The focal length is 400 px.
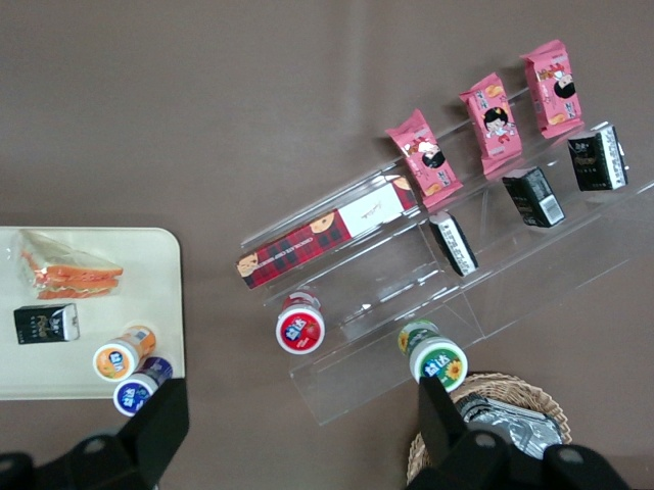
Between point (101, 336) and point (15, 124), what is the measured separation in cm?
33.3

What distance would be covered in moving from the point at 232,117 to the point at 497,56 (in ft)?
1.33

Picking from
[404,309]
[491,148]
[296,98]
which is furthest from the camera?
[404,309]

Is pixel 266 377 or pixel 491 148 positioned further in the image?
pixel 266 377

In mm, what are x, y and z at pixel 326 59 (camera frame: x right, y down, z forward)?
(-7, -272, 573)

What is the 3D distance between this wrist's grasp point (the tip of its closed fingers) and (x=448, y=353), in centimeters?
27.4

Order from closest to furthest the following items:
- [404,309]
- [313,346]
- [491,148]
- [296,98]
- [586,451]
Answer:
[586,451]
[313,346]
[491,148]
[296,98]
[404,309]

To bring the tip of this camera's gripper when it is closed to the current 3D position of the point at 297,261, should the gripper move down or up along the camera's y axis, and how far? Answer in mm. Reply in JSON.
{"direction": "up", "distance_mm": 33}

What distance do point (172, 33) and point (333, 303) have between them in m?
0.46

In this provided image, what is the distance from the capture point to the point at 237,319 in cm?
61.2

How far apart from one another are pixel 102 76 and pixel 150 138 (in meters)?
0.11

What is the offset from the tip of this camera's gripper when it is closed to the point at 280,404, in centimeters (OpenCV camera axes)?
(-7.2, 20.4, 47.8)

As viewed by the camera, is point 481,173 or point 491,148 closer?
point 491,148

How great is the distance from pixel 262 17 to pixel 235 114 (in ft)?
0.47

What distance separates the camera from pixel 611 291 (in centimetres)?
63.9

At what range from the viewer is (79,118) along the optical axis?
565 mm

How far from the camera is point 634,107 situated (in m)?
0.60

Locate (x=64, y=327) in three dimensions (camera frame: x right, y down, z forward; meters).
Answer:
(-0.390, 0.120, 0.570)

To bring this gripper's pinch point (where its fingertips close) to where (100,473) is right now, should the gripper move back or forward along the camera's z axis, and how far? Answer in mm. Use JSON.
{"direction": "back", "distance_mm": 70}

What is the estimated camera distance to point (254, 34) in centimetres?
56.3

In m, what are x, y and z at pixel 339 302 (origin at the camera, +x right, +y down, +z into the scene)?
(0.013, 0.089, 0.615)

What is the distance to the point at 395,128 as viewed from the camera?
592 millimetres

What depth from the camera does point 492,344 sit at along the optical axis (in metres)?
0.64

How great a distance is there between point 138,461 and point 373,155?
53.8cm

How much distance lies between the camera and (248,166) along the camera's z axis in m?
0.58

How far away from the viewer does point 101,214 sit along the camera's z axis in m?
0.58
